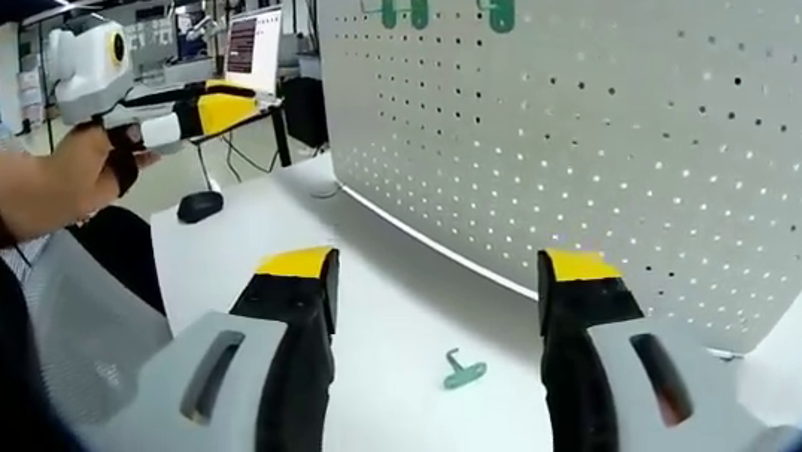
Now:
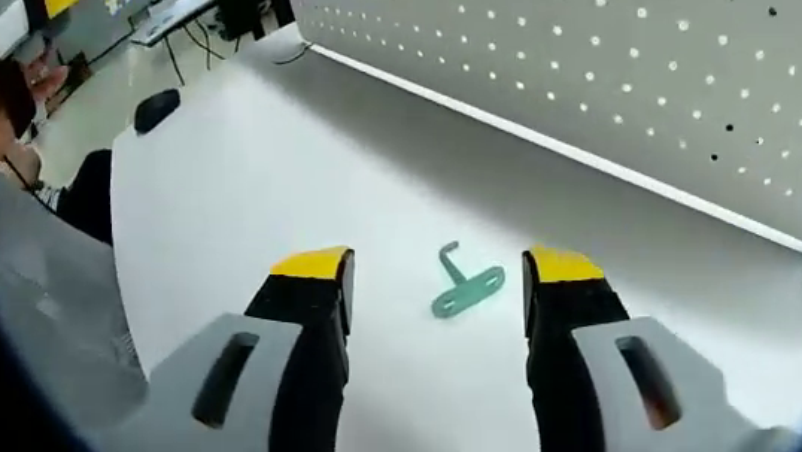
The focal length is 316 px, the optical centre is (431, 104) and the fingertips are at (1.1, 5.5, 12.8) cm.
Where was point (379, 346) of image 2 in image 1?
[399, 408]
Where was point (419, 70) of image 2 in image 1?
[435, 227]
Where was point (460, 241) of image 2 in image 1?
[460, 348]
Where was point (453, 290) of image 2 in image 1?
[454, 374]
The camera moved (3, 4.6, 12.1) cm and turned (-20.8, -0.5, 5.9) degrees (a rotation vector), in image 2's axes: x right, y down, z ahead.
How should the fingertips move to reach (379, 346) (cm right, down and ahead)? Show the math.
In image 1: (399, 408)
Lens distortion: too large to triangulate
Depth ≈ 13.5 cm
Right of the camera ≈ -2.9 cm
Down from the camera ≈ 13.4 cm
Offset = (right, down, depth) - fingertips = (-2.9, 13.4, 13.5) - (1.1, 5.5, 12.8) = (-4.0, 7.9, 0.7) cm
Between the fingers? no
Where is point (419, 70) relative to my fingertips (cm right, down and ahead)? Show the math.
In image 1: (435, 227)
Lens distortion: too large to triangulate
Depth ≈ 30.5 cm
Right of the camera = (x - centre x) * depth / focal length = (419 - 431) * 30.5 / 316 = -1.2 cm
Down from the camera = (y - centre y) * depth / focal length = (70 - 104) * 30.5 / 316 = -3.3 cm
Offset = (right, down, depth) - fingertips = (-1.2, -3.3, 30.5) - (1.1, 5.5, 12.8) = (-2.3, -8.8, 17.7) cm
Between the fingers? no
